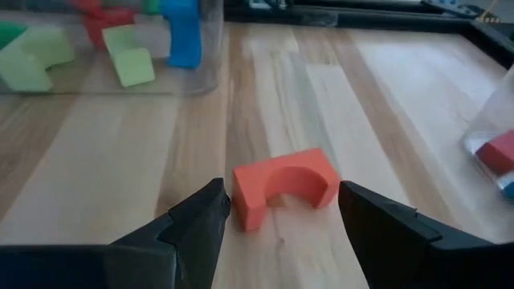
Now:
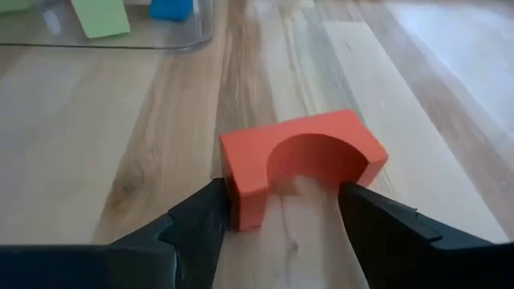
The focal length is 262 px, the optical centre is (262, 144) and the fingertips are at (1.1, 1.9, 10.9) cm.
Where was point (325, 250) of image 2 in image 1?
[303, 244]
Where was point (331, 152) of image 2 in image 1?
[305, 178]
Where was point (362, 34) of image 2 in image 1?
[336, 76]
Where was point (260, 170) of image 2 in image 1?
[260, 192]
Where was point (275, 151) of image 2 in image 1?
[270, 179]
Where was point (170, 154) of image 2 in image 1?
[195, 180]
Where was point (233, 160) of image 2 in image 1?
[242, 186]
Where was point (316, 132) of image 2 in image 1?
[297, 165]
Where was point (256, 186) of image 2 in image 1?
[258, 203]
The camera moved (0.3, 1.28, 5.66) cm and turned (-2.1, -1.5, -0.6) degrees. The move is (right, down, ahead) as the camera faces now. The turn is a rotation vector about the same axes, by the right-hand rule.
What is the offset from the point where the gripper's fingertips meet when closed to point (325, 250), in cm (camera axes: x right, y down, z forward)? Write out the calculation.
Match in image 1: (303, 244)
Lens distortion: small
Without the rotation = (303, 244) rotated by (2.1, 1.5, 0.6) degrees = (308, 234)
Disparity in x = 308 - 325 = -17 px
Pixels from centre = 308 - 262 = 46 px
Depth = (focal length × move right - pixels from centre × move ahead) / disparity = (262 × 0.3 - 46 × 5.66) / (-17) = (78.6 - 260.36) / (-17) = -181.76 / (-17) = 10.7 cm
Right of the camera = (x - centre x) × depth / focal length = (325 - 262) × 10.7 / 262 = 2.6 cm
Down from the camera = (y - centre y) × depth / focal length = (250 - 144) × 10.7 / 262 = 4.3 cm
From the fingertips = (right, down, depth) - fingertips = (2.6, 4.3, 10.7) - (1.1, 1.9, 10.9) = (1.5, 2.4, -0.2) cm
Between the fingers? no
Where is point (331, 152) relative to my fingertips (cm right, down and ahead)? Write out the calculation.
Match in image 1: (305, 178)
Lens distortion: small
Without the rotation = (305, 178) rotated by (2.1, 1.5, 0.6) degrees = (312, 169)
Disparity in x = 312 - 331 = -19 px
Pixels from centre = 312 - 262 = 50 px
Depth = (focal length × move right - pixels from centre × move ahead) / disparity = (262 × 0.3 - 50 × 5.66) / (-19) = (78.6 - 283) / (-19) = -204.4 / (-19) = 10.8 cm
Right of the camera = (x - centre x) × depth / focal length = (331 - 262) × 10.8 / 262 = 2.8 cm
Down from the camera = (y - centre y) × depth / focal length = (152 - 144) × 10.8 / 262 = 0.3 cm
From the fingertips = (right, down, depth) - fingertips = (2.8, 0.3, 10.8) - (1.1, 1.9, 10.9) = (1.7, -1.6, -0.1) cm
Between the fingers? maybe
